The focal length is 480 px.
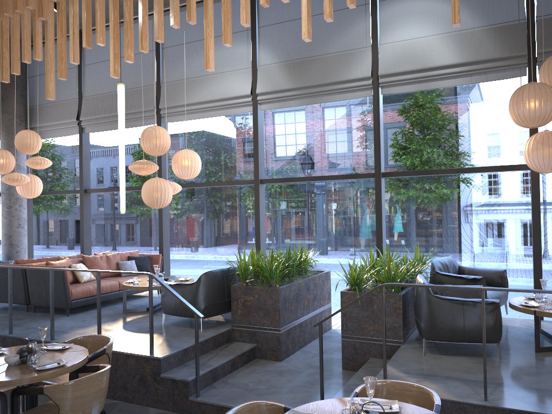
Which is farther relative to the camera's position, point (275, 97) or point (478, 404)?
point (275, 97)

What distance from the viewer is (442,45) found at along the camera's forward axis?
6744 mm

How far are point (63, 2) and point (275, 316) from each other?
16.1 ft

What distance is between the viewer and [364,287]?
5719mm

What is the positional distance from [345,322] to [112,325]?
3.13 m

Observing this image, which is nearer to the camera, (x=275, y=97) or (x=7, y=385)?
(x=7, y=385)

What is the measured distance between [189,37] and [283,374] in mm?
6234

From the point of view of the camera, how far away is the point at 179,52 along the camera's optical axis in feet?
28.9

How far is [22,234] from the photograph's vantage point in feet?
33.9

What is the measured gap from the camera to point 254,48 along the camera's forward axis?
810cm

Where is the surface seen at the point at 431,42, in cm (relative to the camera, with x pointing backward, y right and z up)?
(-682, 222, 235)

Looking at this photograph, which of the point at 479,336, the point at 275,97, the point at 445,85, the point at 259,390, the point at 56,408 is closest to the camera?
the point at 56,408

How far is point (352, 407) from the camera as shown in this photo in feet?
8.88

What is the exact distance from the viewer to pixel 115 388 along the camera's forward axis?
5.18 metres

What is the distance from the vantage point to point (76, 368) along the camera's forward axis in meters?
4.04

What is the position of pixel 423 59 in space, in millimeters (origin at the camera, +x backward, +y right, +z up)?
(-6839, 2109, 2109)

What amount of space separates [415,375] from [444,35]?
480cm

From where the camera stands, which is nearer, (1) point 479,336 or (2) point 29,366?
(2) point 29,366

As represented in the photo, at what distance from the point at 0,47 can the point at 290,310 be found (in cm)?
545

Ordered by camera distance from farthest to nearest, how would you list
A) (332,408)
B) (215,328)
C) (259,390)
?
1. (215,328)
2. (259,390)
3. (332,408)

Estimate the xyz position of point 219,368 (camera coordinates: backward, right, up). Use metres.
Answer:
(-5.23, -0.62, -1.77)

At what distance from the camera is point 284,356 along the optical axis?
591cm

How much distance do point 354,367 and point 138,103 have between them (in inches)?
253
